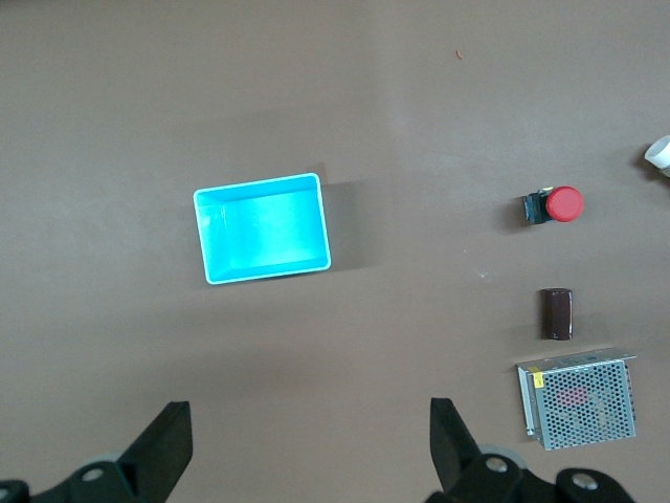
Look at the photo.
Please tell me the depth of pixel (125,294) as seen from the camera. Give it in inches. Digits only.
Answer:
21.2
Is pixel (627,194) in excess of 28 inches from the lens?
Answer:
No.
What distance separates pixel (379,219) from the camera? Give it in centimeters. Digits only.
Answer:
51.8
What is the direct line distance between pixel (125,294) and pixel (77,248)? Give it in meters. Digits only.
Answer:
0.088
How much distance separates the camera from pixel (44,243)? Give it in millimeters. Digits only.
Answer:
539
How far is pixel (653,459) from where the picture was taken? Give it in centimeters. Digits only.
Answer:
52.1
